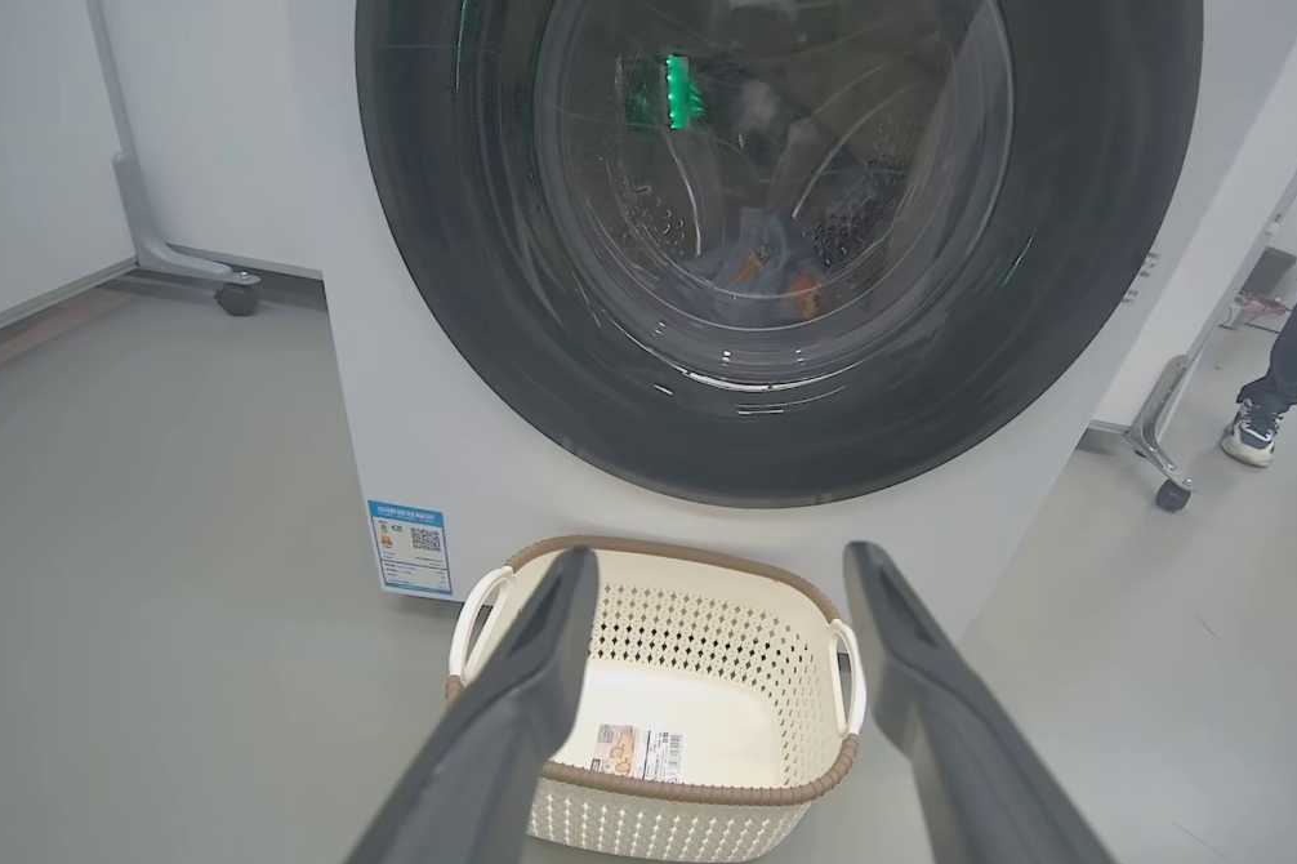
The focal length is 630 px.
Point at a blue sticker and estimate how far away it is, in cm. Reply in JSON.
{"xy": [413, 546], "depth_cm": 53.2}
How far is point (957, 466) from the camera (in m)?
0.49
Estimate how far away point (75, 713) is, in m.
0.45
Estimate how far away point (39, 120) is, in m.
0.75
